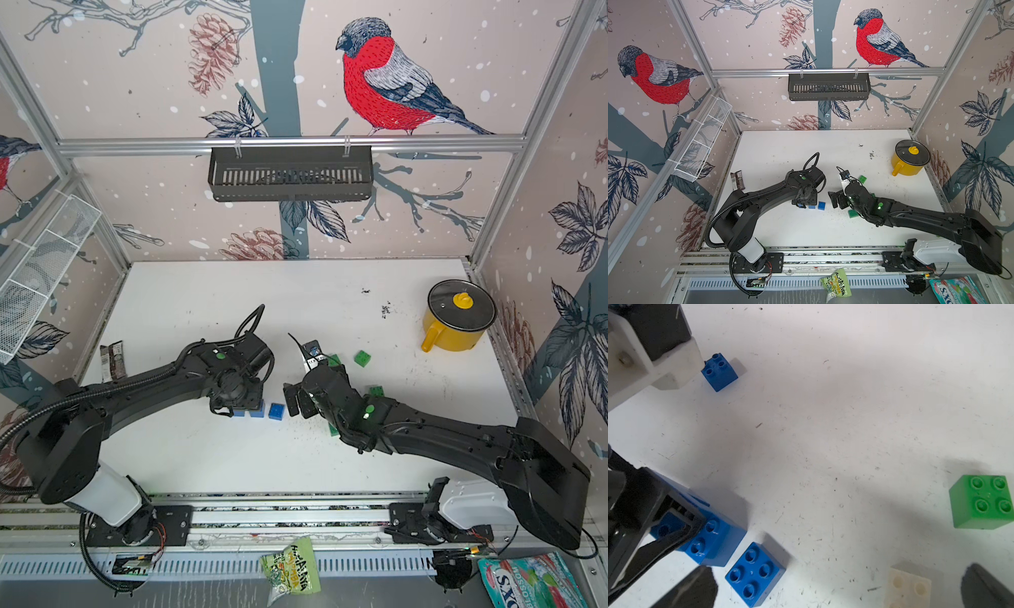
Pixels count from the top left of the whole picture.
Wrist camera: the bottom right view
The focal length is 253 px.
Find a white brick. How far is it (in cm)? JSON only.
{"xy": [908, 594], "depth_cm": 18.0}
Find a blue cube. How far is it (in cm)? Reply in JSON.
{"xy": [755, 574], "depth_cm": 19.6}
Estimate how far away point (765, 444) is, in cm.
27.1
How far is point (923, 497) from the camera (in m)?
0.231
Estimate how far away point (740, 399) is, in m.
0.302
